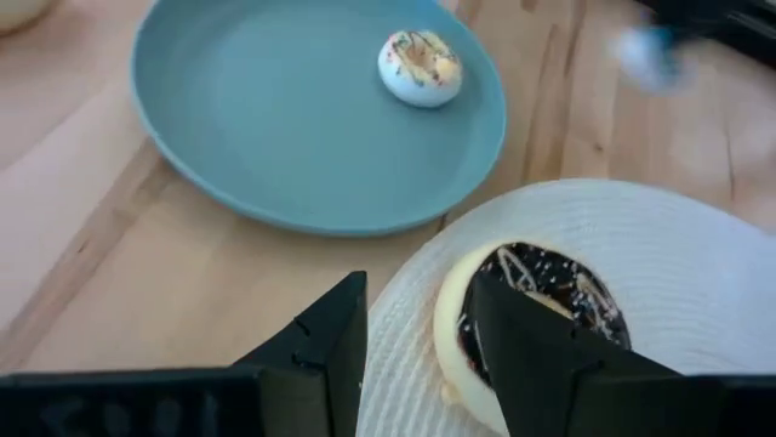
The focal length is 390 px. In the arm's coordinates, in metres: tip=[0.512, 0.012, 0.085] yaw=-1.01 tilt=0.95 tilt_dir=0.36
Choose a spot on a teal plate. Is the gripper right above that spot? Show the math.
Teal plate: at (279, 123)
Going straight down, the gripper lands at: (370, 359)
Gap right in the picture ~ -0.056 m
Gap up in the picture ~ 0.116 m
Picture right, in the arm's axes = (cos(yaw), sin(yaw)) = (cos(-1.01), sin(-1.01)) = (0.532, -0.847)
Picture up, in the arm's axes = (-sin(yaw), cos(yaw)) = (0.847, 0.532)
Move = gap right * picture right + gap up * picture up = -0.056 * (0.532, -0.847) + 0.116 * (0.847, 0.532) = (0.068, 0.109) m
New position = tip + move = (0.512, 0.012) + (0.068, 0.109) = (0.580, 0.121) m
Length of the move = sqrt(0.068**2 + 0.109**2) = 0.128 m
Lined up (within 0.02 m)? 0.128 >= 0.02, so no
